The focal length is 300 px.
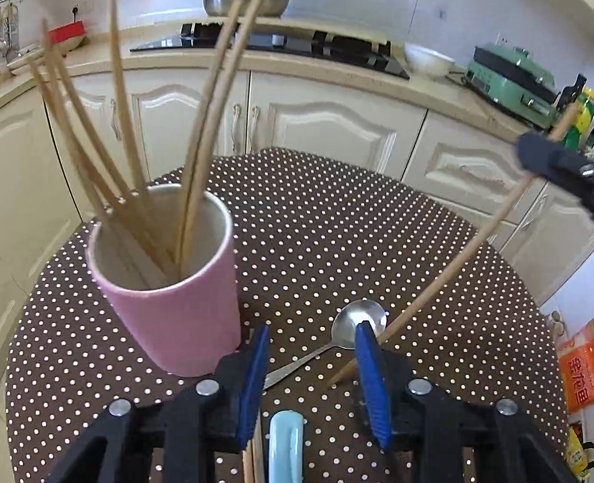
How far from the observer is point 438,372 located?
215 mm

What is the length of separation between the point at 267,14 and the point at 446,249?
799 mm

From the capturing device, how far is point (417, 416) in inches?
2.44

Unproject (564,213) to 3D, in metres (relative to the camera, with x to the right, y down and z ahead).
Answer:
(0.727, -0.090, 0.563)

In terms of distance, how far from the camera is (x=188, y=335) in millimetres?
154

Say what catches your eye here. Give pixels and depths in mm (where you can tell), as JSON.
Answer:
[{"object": "pink cup", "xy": [172, 298], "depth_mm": 128}, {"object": "single chopstick", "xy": [447, 274]}, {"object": "round bench", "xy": [428, 242], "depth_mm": 329}, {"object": "metal spoon", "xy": [346, 324], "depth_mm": 240}, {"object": "light blue knife handle", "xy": [286, 469], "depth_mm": 147}]

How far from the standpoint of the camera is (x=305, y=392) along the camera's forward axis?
197mm

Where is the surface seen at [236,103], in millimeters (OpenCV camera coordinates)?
(-155, -348, 682)

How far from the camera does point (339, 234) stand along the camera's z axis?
1.036 ft

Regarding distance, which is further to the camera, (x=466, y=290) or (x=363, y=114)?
(x=363, y=114)

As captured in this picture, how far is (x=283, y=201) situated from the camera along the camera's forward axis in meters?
0.342

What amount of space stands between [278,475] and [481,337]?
0.227m

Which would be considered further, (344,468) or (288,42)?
(288,42)

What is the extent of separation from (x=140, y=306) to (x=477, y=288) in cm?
32.5

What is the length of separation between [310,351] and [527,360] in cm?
23.7

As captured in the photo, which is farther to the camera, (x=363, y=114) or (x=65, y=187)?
(x=65, y=187)

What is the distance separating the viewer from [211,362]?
19.0 centimetres

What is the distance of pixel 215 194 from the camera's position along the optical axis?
33.4 centimetres
